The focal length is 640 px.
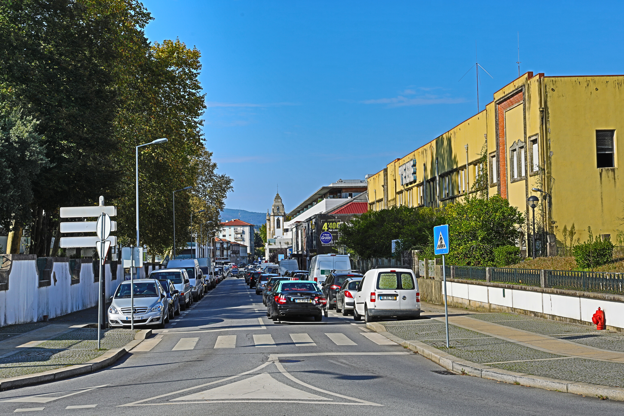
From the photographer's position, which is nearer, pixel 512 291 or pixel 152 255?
pixel 512 291

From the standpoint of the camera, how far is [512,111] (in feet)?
111

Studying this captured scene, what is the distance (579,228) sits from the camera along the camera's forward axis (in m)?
30.1

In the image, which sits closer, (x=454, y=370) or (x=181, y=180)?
(x=454, y=370)

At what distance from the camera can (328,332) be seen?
18453 mm

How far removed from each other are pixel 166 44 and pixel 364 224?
18983 mm

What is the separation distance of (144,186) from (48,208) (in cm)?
1278

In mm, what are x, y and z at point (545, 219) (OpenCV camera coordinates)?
(10999, 545, 30219)

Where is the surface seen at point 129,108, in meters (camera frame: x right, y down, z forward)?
(-11.01, -6.02, 38.69)

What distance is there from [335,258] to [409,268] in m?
5.40

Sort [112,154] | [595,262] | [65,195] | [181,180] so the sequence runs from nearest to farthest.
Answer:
[595,262] → [65,195] → [112,154] → [181,180]

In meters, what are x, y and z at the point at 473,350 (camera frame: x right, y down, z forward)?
(3.37, 2.98, 13.38)

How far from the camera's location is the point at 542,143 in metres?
30.2

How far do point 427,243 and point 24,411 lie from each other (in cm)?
3403

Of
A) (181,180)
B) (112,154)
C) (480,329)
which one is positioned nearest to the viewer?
(480,329)

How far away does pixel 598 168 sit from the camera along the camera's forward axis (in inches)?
1196

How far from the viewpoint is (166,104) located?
42656mm

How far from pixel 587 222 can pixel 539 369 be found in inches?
849

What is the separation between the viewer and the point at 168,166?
4347 cm

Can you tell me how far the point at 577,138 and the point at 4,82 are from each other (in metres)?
25.7

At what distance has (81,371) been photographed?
476 inches

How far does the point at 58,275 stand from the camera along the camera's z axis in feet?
84.2
